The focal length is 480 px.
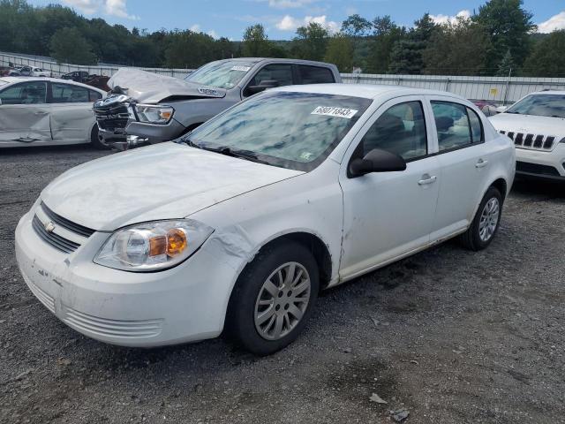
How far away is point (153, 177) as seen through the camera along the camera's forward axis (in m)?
3.05

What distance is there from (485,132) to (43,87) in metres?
8.27

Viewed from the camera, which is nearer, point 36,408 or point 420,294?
point 36,408

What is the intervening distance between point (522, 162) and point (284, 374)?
246 inches

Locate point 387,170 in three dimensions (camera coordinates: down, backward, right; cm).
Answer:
(-28, -319, 69)

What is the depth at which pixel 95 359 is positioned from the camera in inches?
113

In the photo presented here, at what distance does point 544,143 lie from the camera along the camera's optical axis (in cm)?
732

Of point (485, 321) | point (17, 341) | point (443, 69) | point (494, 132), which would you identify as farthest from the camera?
point (443, 69)

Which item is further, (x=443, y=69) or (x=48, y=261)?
(x=443, y=69)

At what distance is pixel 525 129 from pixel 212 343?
6.61m

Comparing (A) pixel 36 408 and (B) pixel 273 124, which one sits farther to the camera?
(B) pixel 273 124

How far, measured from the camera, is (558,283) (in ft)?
14.4

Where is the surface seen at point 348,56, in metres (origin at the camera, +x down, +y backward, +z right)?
(-24.70, -76.56, 10.48)

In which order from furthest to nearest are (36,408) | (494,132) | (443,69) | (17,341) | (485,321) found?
(443,69) → (494,132) → (485,321) → (17,341) → (36,408)

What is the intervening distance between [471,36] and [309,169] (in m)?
64.8

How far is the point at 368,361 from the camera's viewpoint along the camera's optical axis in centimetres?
300

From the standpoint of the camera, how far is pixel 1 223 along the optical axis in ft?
16.9

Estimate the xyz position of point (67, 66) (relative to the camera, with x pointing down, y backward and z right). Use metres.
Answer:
(-14.63, -48.38, -21.65)

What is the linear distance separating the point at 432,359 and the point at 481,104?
20.1 metres

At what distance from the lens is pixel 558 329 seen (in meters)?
3.53

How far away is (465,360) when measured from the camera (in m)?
3.07

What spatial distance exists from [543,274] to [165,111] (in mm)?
4929

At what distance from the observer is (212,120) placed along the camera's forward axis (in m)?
4.28
